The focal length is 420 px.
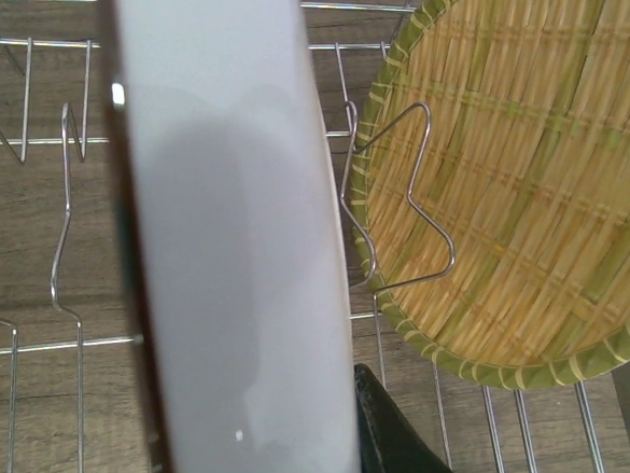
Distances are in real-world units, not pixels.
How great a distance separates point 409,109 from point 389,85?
24mm

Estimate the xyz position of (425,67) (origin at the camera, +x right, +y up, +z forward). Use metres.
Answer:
(0.056, 0.085, 0.211)

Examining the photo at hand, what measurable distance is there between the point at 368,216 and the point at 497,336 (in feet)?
0.33

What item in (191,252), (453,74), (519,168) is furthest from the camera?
(453,74)

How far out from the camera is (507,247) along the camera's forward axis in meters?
0.17

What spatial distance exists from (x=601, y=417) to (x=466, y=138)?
8.08 inches

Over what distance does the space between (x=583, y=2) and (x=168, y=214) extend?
6.20 inches

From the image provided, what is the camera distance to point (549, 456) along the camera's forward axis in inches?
9.93

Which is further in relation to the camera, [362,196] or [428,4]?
[362,196]

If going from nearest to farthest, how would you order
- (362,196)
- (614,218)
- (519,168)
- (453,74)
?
(614,218) → (519,168) → (453,74) → (362,196)

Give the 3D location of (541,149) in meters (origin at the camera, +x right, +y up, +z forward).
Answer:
(0.088, 0.034, 0.165)

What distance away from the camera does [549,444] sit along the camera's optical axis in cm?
25.4

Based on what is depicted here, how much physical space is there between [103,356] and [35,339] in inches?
1.47

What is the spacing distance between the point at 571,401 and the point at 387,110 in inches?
8.41

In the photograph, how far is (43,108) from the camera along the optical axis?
0.25m

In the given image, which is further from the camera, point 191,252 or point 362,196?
point 362,196

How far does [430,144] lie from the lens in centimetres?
21.5

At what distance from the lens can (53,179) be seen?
0.796 feet

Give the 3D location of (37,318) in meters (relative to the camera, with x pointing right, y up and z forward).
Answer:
(-0.151, -0.044, 0.223)

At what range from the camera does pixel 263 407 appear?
0.225ft

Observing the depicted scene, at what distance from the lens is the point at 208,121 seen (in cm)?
7.1

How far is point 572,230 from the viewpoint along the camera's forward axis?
5.93 inches

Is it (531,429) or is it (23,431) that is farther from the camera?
(531,429)
